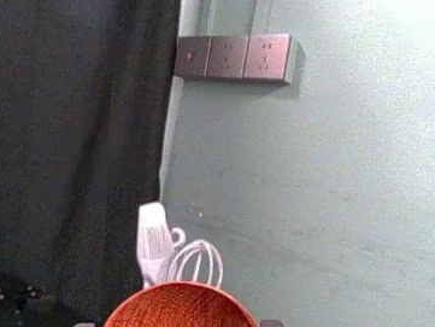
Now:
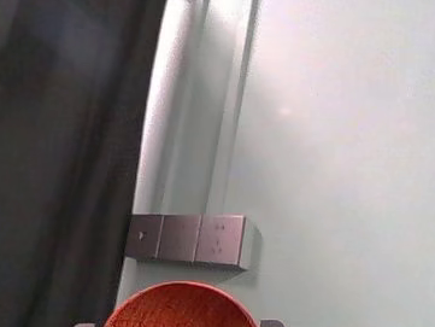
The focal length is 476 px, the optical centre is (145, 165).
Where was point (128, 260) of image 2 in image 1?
[176, 79]
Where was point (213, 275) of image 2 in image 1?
[258, 90]
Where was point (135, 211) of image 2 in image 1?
[182, 33]
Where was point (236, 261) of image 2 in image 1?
[282, 76]
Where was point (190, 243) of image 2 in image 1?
[238, 61]
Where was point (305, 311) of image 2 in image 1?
[341, 117]
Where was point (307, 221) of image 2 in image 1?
[349, 38]
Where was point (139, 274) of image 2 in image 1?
[186, 92]
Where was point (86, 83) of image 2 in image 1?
out of view
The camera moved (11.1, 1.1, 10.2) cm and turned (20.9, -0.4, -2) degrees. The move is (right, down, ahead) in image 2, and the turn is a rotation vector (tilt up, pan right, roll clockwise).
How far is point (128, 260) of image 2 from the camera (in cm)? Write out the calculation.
In image 1: (176, 79)
Lens distortion: small
With the camera's turn undone = (176, 79) rotated by (-20.9, 0.4, 2) degrees = (179, 256)
Disparity in x = 179 - 128 = 51 px
Pixels from centre = 179 - 145 = 34 px
Depth = (focal length * move right - pixels from centre * move ahead) / disparity = (476 * 11.1 - 34 * 10.2) / 51 = (5283.6 - 346.8) / 51 = 4936.8 / 51 = 96.8 cm
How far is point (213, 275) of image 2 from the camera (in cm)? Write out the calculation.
In image 1: (258, 90)
Lens distortion: small
With the camera's turn undone = (258, 90) rotated by (-20.9, 0.4, 2) degrees = (262, 270)
Disparity in x = 262 - 213 = 49 px
Pixels from centre = 262 - 145 = 117 px
Depth = (focal length * move right - pixels from centre * move ahead) / disparity = (476 * 11.1 - 117 * 10.2) / 49 = (5283.6 - 1193.4) / 49 = 4090.2 / 49 = 83.5 cm
